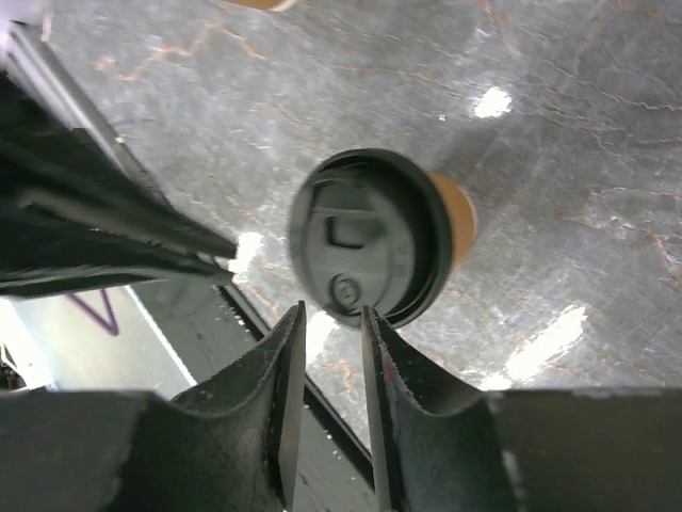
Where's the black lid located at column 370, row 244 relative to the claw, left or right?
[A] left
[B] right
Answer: B
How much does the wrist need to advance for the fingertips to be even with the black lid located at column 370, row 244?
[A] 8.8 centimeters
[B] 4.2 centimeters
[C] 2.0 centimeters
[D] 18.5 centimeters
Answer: B
